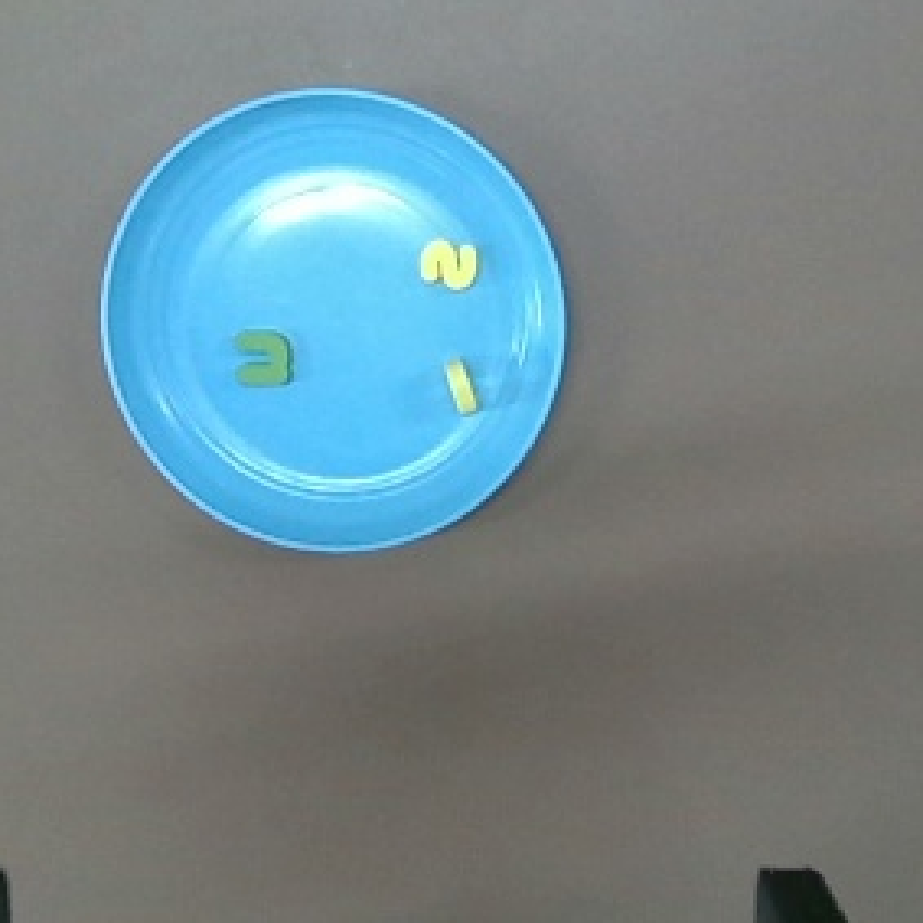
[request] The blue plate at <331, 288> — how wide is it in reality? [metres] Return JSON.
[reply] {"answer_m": 0.197}
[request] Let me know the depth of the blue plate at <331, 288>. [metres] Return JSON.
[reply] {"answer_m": 0.552}
